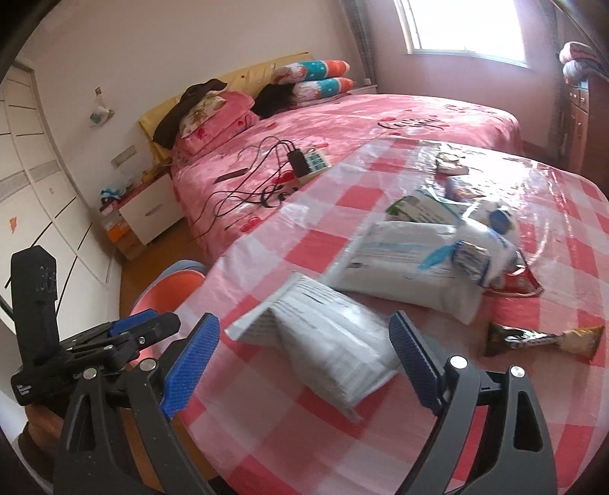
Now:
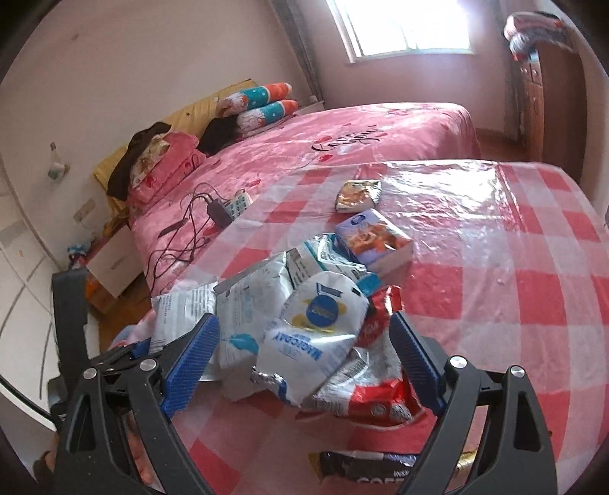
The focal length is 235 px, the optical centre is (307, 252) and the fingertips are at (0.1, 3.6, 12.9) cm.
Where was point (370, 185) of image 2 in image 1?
[460, 157]
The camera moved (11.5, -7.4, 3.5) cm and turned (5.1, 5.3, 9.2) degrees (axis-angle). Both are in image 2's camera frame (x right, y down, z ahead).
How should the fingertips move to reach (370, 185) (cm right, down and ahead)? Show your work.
Same point in image 1: (460, 157)
Lens distortion: too large to triangulate
Depth by eye: about 31.0 cm
Right of the camera: about 8.8 cm
Down from the camera: about -9.4 cm
From the fingertips = (right, down, depth) - fingertips = (8.8, -9.4, 31.0) - (0.1, 3.6, 12.9) = (8.7, -13.0, 18.1) cm
Would the fingertips close on that exact spot? no
